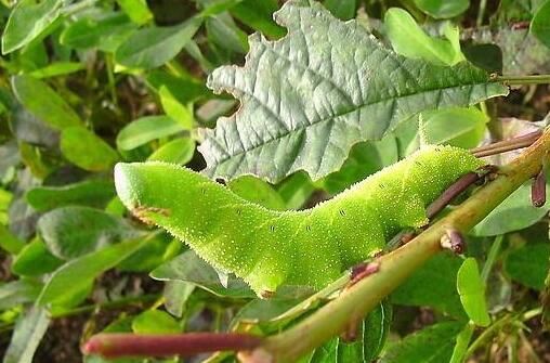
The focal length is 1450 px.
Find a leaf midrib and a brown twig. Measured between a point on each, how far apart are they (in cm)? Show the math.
Leaf midrib: pixel (332, 116), depth ≈ 31.2 cm
Brown twig: pixel (507, 144), depth ≈ 28.4 cm
Offset in the image plane ≈ 3.4 cm
Depth offset = 31.2 - 28.4 = 2.8 cm
Straight-line distance = √(offset in the image plane² + depth offset²) = √(3.4² + 2.8²) = 4.4 cm
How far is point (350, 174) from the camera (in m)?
0.36
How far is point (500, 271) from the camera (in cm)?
38.2
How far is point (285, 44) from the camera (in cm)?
31.8
